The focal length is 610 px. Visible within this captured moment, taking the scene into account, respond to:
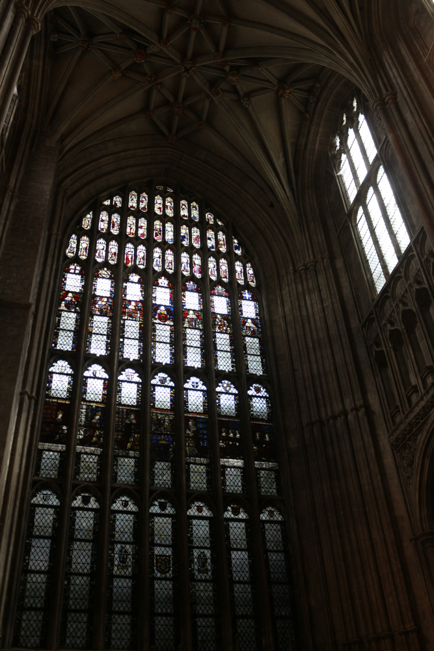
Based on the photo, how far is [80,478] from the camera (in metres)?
11.7

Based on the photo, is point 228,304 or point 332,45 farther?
point 228,304

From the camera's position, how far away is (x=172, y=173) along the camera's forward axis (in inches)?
706

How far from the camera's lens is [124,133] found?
17.1 meters

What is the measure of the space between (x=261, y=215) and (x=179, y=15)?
5.43 meters

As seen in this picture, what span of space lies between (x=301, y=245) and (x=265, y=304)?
5.76ft

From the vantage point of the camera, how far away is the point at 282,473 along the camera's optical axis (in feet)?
42.1

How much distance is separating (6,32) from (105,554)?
895 cm

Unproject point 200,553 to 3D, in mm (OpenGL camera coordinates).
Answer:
(-318, -4283, -11430)

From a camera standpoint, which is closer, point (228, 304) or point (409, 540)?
point (409, 540)

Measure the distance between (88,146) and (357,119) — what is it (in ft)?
23.2

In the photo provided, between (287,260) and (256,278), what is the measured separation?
1.09 m

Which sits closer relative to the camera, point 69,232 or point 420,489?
point 420,489

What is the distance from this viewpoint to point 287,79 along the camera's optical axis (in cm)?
1581

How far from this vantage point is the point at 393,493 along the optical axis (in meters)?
10.9

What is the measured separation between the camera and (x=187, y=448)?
12.7 meters

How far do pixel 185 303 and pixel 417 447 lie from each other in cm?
694

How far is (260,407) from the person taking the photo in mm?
13883

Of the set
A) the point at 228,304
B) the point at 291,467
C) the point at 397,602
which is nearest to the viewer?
the point at 397,602

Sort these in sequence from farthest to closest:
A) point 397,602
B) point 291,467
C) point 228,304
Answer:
point 228,304, point 291,467, point 397,602

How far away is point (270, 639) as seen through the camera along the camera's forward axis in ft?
34.8

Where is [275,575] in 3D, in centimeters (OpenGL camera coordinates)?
(111, -472, -1151)

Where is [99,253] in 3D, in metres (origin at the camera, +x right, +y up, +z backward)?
(-3.02, 1.85, -15.70)
